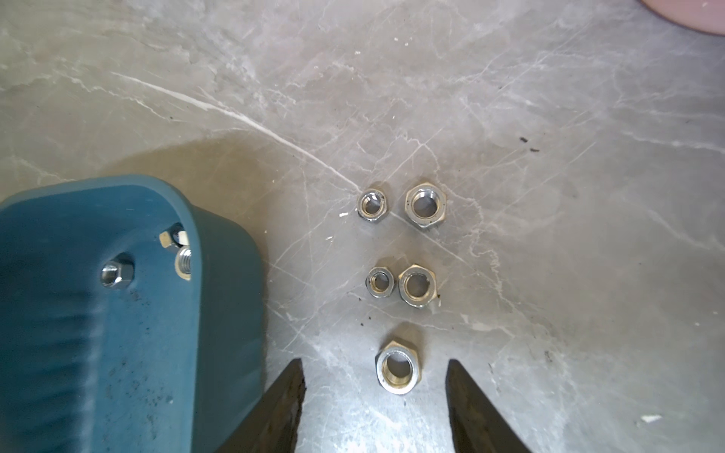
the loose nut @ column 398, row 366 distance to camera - 147mm
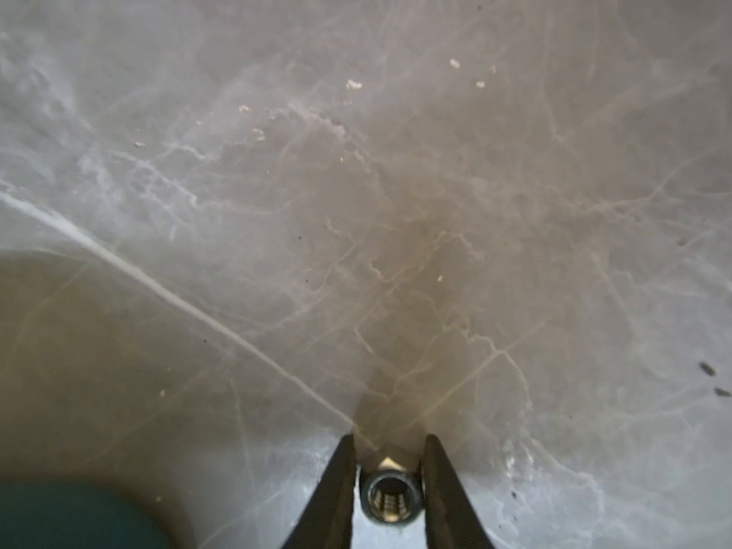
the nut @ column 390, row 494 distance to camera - 96mm
